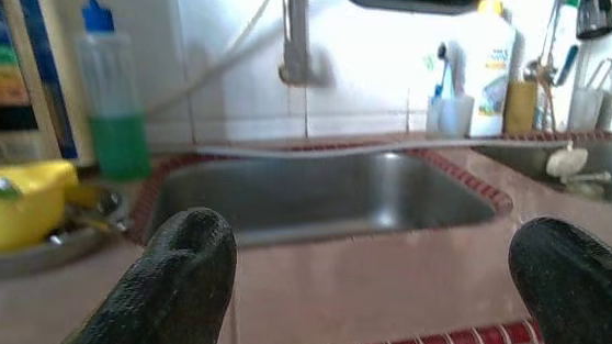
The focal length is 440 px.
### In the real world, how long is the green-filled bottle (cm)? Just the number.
19.9

